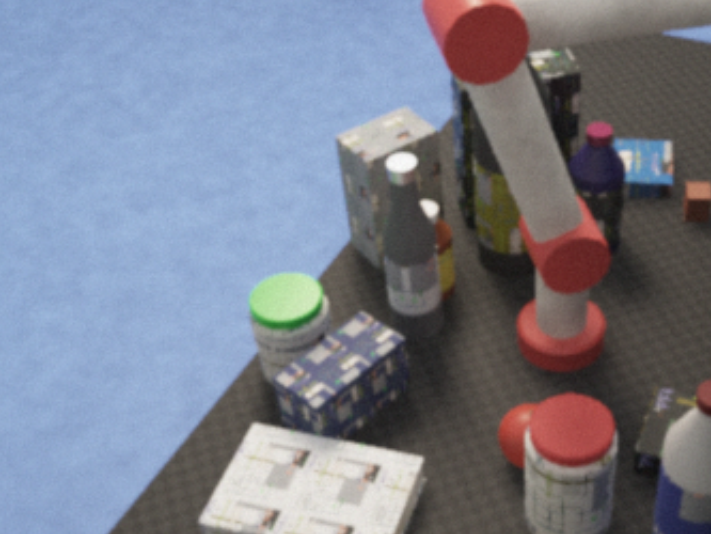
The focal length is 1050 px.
<question>Is the bottle at (699,485) further back in the scene than the box at (342,379)? Answer yes or no.</question>
<answer>No.</answer>
<question>Calculate the distance from the jar at (569,470) to the bottle at (699,485).</question>
<answer>114 millimeters.</answer>
<question>Work out how far the surface at (304,310) is from the camera's viewpoint.</question>
<answer>1122 millimeters.</answer>
<question>What's farther from the viewpoint: the surface at (421,479) or the jar at (569,470)?</question>
<answer>The surface at (421,479).</answer>
<question>If I drew a straight line from the box at (342,379) to the surface at (536,105), how long would it be?</question>
<answer>343 millimeters.</answer>
<question>How far away does the surface at (558,370) sit from the point where this was shot?</question>
<answer>1152 millimeters.</answer>
<question>Is the separation between the surface at (536,105) and the camera under 400 millimeters? Answer yes or no.</question>
<answer>No.</answer>
